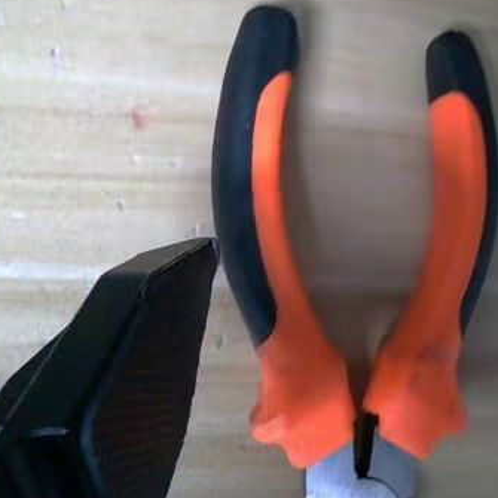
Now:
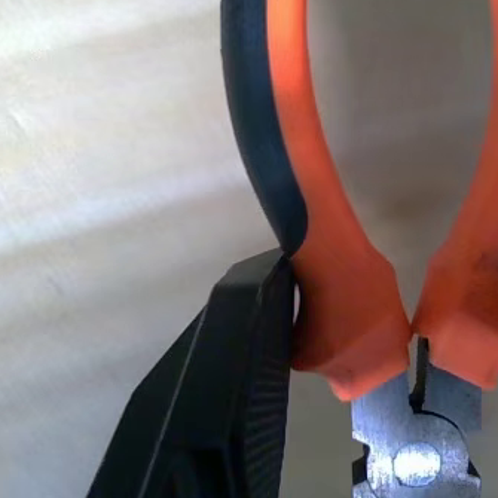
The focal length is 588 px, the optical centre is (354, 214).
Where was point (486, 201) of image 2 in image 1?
moved
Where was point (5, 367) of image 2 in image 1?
hidden
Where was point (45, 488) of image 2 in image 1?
out of view
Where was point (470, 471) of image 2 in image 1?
on the gripper
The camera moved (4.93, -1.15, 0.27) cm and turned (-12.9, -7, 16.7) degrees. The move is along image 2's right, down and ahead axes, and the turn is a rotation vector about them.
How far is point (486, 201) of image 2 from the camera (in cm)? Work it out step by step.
Match in image 1: it moved, so can't triangulate
Estimated depth: about 8.7 cm
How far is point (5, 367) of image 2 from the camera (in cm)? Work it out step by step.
Match in image 1: hidden, so can't triangulate
Estimated depth: about 12.2 cm
